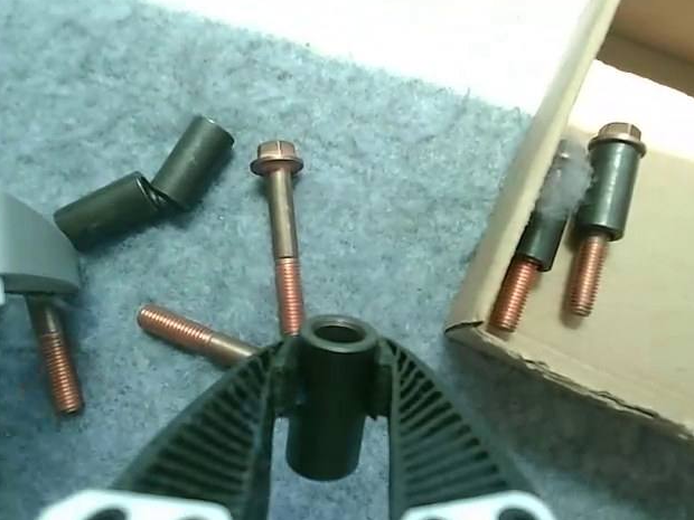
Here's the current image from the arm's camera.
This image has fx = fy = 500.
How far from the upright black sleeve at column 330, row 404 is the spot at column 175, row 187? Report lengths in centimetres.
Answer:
I'd say 11.2 centimetres.
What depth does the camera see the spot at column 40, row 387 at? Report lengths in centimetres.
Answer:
Roughly 18.9 centimetres from the viewpoint.
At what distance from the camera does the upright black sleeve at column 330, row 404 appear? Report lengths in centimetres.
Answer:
Roughly 11.6 centimetres.
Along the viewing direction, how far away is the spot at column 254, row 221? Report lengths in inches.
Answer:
Depth: 7.9 inches.
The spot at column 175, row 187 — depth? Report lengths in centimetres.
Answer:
Around 18.9 centimetres.
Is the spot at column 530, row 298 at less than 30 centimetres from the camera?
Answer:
Yes.
